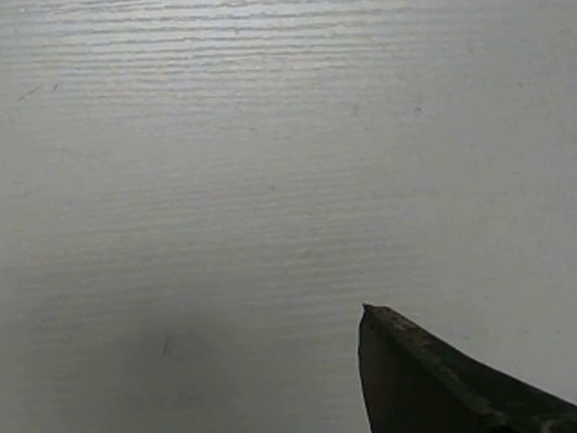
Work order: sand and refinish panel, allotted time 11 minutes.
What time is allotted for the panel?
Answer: The allotted time is 11 minutes.
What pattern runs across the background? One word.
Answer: Woodgrain
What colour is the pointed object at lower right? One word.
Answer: Black
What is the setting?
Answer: A plain, pale grey tabletop
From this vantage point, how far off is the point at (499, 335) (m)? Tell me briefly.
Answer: I'd estimate 0.303 meters.
